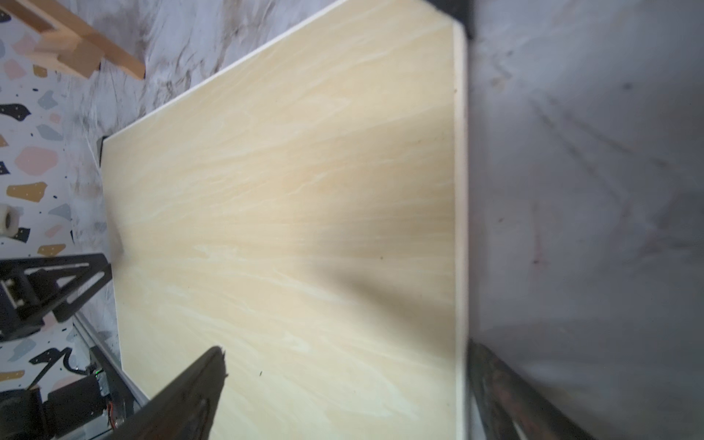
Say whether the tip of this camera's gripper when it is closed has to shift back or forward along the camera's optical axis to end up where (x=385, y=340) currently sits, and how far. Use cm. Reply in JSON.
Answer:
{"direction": "forward", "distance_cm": 1.9}

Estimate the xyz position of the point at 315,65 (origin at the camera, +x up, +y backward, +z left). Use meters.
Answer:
(0.071, -0.123, 0.016)

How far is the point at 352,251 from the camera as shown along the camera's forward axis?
4.73 inches

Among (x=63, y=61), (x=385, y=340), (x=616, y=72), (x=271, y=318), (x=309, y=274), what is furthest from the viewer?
(x=63, y=61)

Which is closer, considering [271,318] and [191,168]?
[271,318]

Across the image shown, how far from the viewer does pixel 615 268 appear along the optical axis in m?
0.072

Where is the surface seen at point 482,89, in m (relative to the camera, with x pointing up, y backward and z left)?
(0.042, -0.086, -0.048)

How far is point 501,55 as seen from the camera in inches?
3.27

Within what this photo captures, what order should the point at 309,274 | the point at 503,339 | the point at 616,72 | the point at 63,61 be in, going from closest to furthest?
the point at 616,72 → the point at 503,339 → the point at 309,274 → the point at 63,61

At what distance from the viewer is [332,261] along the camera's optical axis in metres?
0.127

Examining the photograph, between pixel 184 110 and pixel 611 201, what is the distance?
0.853 feet

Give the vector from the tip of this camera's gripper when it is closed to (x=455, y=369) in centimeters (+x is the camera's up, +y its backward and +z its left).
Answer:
(-0.6, -0.4, -4.3)

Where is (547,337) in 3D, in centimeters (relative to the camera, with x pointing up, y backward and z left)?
(-3.7, -8.2, -6.7)

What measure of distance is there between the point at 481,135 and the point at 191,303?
0.818 feet

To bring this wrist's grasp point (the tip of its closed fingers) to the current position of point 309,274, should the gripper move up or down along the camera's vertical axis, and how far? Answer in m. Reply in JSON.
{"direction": "up", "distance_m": 0.022}

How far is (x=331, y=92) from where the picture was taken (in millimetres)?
119

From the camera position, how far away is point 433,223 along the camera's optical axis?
0.098 metres

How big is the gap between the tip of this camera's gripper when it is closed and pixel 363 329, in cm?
2.6

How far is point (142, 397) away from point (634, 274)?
0.490 meters

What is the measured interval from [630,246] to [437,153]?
0.061 m

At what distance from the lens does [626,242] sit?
0.233 ft

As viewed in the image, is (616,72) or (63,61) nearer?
(616,72)

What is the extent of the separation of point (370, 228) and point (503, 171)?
55 millimetres

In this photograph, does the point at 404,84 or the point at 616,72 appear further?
the point at 404,84

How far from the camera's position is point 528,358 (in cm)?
8.6

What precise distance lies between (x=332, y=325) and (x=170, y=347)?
22.9 cm

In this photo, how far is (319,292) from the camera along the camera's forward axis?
0.438 feet
